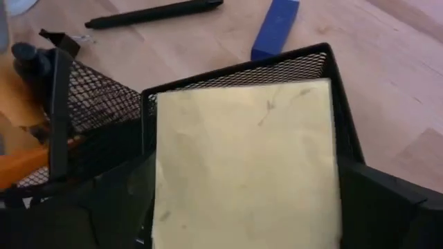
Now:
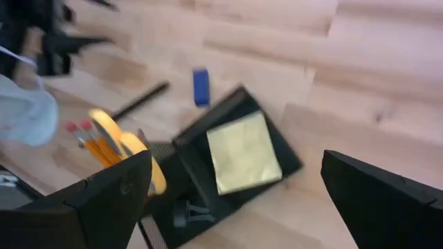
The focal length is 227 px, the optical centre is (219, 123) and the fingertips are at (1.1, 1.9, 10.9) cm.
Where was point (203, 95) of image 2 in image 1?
[271, 48]
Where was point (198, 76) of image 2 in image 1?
[277, 10]
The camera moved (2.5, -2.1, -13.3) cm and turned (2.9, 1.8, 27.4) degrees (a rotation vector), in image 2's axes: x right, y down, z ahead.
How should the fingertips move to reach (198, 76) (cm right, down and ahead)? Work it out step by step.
Same point in image 1: (277, 10)
Lens distortion: small
Corrected for the turn = (277, 10) rotated by (-2.9, -1.8, -27.4) degrees = (214, 12)
Parallax in y = 12 - 76 = -64 px
Pixels from centre = 12 - 123 = -111 px
Depth = (focal length × move down - pixels from centre × move ahead) / parallax = (227 × (-2.1) - (-111) × (-13.3)) / (-64) = (-476.7 - 1476.3) / (-64) = -1953 / (-64) = 30.5 cm
Right of the camera = (x - centre x) × depth / focal length = (198 - 219) × 30.5 / 227 = -2.8 cm
Down from the camera = (y - centre y) × depth / focal length = (76 - 123) × 30.5 / 227 = -6.3 cm
Offset = (right, down, depth) - fingertips = (-2.8, -6.3, 30.5) - (1.1, 1.9, 10.9) = (-3.9, -8.2, 19.6) cm
If I closed now, would that point be between the fingertips? no
